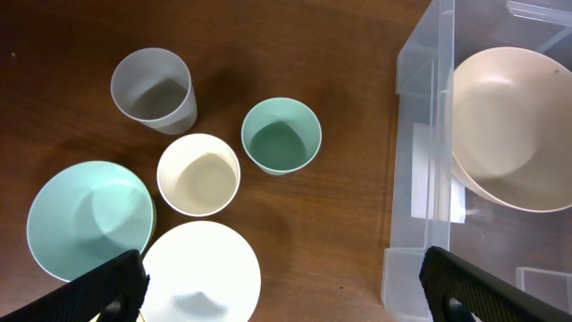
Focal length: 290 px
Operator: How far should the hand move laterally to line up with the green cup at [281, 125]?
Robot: 0.7 centimeters to the left.
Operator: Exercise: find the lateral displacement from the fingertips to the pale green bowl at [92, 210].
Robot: 22.3 centimeters to the left.
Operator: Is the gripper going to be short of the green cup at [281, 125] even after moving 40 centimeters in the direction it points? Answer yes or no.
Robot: No.
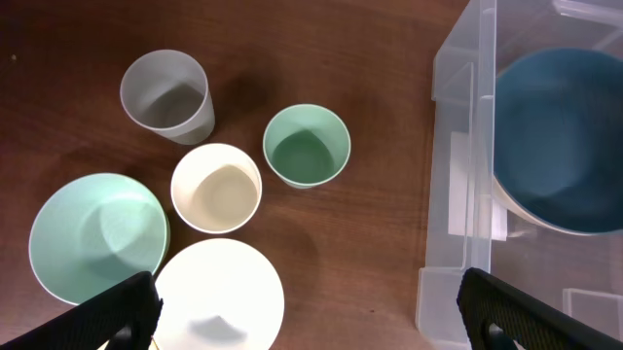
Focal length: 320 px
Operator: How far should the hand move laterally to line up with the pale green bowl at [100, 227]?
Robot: 22.2 centimeters to the left.
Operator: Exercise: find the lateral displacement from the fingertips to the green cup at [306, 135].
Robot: 0.7 centimeters to the left.
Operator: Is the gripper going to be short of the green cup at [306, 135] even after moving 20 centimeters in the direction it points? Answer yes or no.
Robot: Yes.
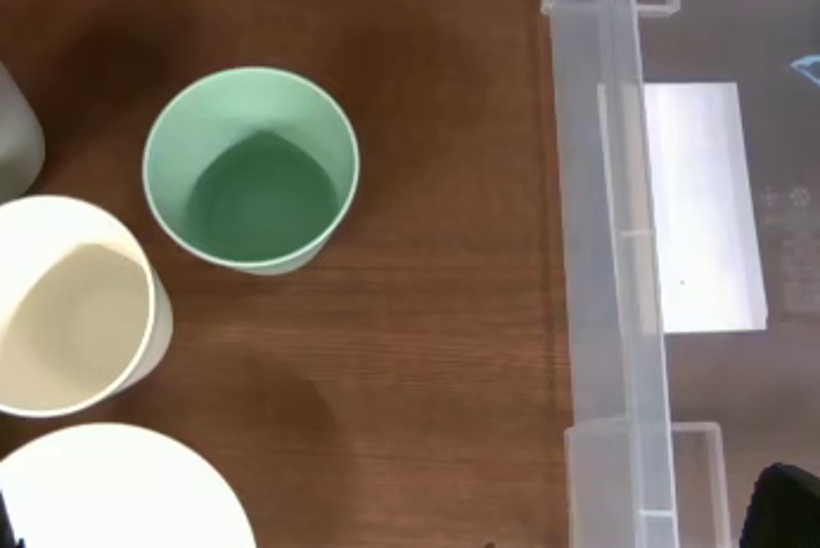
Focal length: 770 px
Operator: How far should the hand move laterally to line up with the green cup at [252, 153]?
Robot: 6.3 centimeters to the left.
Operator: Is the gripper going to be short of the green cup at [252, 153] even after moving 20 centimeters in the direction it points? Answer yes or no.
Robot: Yes.
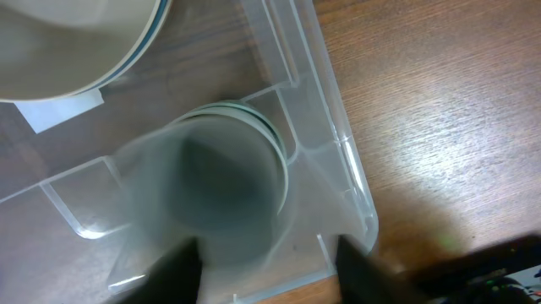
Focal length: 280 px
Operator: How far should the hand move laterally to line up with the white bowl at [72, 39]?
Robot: 14.7 centimeters to the left.
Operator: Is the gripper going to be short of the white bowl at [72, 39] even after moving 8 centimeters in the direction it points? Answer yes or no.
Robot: Yes.
